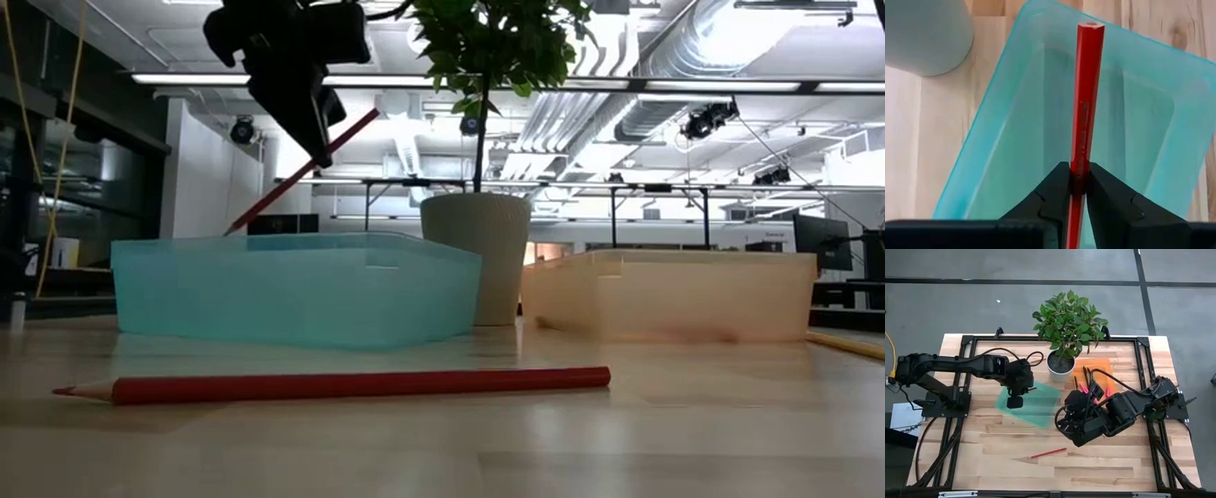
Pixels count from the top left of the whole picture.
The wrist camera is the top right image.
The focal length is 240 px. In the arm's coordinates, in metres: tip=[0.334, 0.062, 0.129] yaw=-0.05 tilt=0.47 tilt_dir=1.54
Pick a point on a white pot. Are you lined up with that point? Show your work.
White pot: pixel (906, 33)
Spot straight below the gripper: (1071, 167)
Gap right in the image ≈ -0.116 m
Gap up in the image ≈ 0.093 m
Image right, in the arm's axes = (cos(yaw), sin(yaw)) = (cos(-0.05), sin(-0.05)) = (0.999, -0.050)
Image up, in the arm's axes = (-sin(yaw), cos(yaw)) = (0.050, 0.999)
Move = gap right * image right + gap up * image up = -0.116 * (0.999, -0.050) + 0.093 * (0.050, 0.999) = (-0.111, 0.099) m
Target = tip + move = (0.334, 0.062) + (-0.111, 0.099) = (0.223, 0.161) m
Distance to move = sqrt((-0.111)^2 + 0.099^2) = 0.149 m
Lined up (within 0.02 m)? 0.149 >= 0.02, so no
